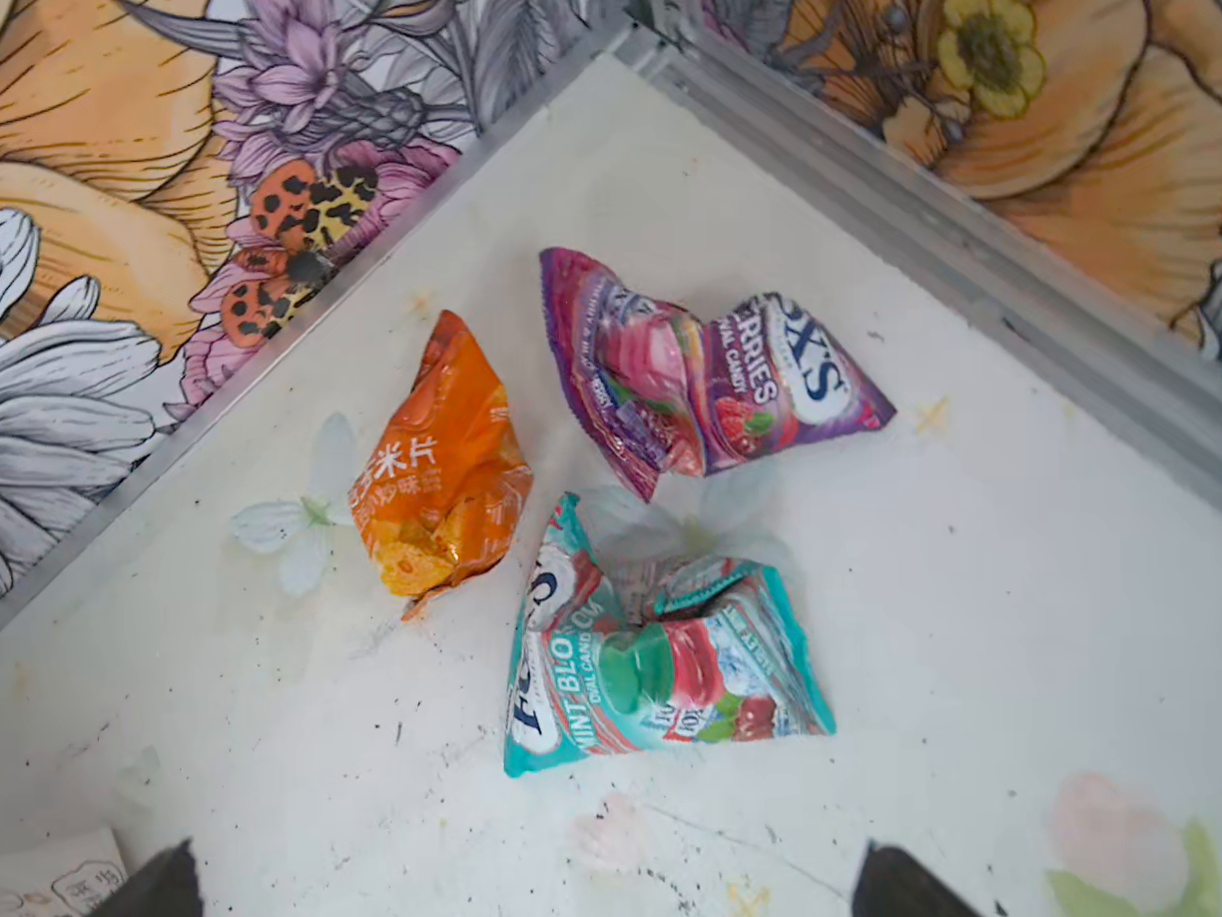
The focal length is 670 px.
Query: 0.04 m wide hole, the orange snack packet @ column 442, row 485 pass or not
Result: no
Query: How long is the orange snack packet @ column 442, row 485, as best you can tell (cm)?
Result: It's about 11.4 cm long.
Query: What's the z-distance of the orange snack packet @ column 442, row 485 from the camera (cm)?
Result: 33.3 cm from the camera.
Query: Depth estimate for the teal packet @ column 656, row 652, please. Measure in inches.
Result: The teal packet @ column 656, row 652 sits about 10.5 in away.
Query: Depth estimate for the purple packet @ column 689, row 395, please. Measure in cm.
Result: Roughly 29.8 cm from the viewpoint.
